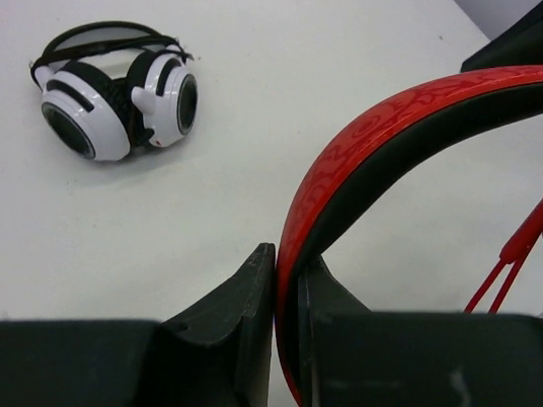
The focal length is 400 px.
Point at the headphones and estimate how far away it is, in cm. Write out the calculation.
Location: (102, 116)
Endpoints: (41, 109), (187, 68)
Apparent size = sqrt((187 - 41)**2 + (109 - 68)**2) = 152 px
True size ~ 14.2 cm
Depth = focal length * true size / apparent size = 400 * 14.2 / 152 = 37.4 cm
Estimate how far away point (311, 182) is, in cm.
11.2
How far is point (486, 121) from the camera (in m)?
0.100
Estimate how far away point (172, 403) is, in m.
0.045
